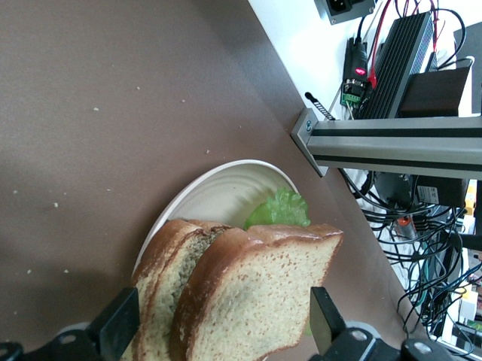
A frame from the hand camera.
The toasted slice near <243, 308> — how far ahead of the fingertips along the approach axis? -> About 1.5 cm, forward only.
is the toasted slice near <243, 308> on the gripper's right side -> yes
